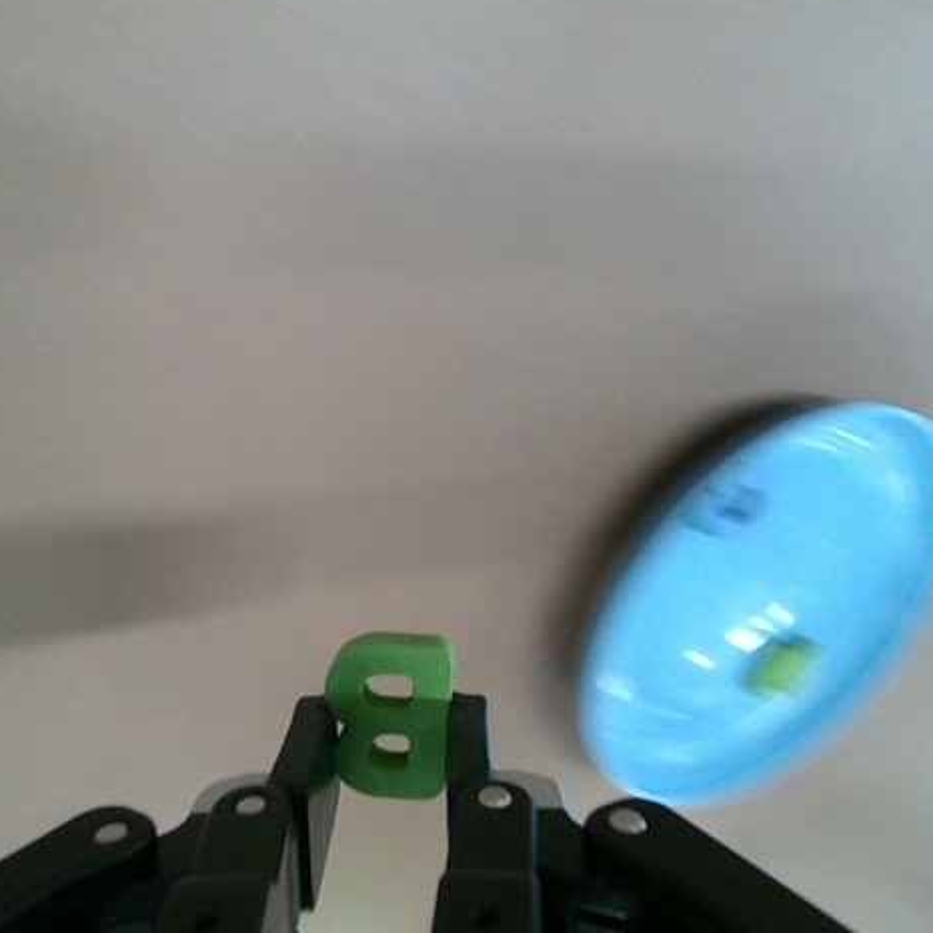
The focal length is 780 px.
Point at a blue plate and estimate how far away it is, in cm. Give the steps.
Pixel: (835, 515)
Edge pixels: (604, 772), (932, 421)
Size in the image = sqrt((932 - 604)^2 + (772 - 421)^2) = 480 px
Real size ≈ 19.5 cm
Depth = focal length * real size / size in the image = 780 * 19.5 / 480 = 31.7 cm
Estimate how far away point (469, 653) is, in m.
0.289
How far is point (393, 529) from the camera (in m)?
0.251
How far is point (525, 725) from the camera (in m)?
0.320
